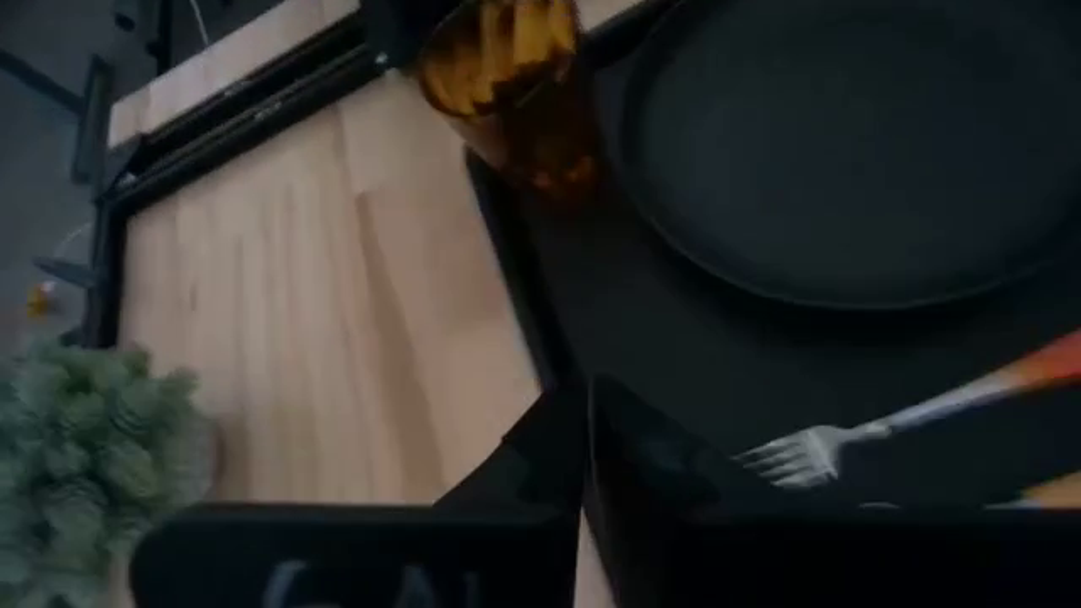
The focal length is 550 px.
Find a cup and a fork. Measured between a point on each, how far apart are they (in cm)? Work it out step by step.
Cup: pixel (500, 73), depth ≈ 29.4 cm
Fork: pixel (798, 461), depth ≈ 26.6 cm
Gap in the image plane ≈ 25.0 cm
Depth gap = 29.4 - 26.6 = 2.8 cm
Distance = √(gap in the image plane² + depth gap²) = √(25.0² + 2.8²) = 25.2 cm
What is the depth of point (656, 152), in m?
0.35
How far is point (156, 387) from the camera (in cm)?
34.1
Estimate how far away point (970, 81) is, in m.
0.30
